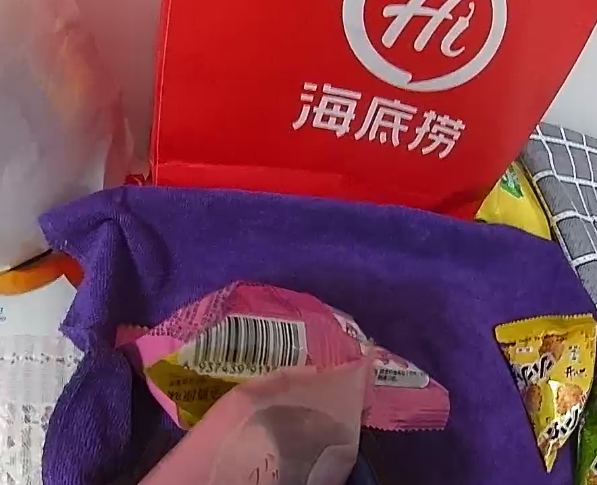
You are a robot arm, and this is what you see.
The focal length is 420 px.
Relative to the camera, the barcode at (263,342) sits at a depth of 0.111 m.
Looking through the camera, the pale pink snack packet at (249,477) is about 0.076 m away.
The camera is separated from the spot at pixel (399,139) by 0.220 m.
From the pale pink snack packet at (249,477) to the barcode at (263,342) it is 0.041 m.
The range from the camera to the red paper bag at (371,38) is 0.173 m.
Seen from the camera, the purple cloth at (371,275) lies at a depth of 0.246 m.
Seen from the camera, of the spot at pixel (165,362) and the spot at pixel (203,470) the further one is the spot at pixel (165,362).
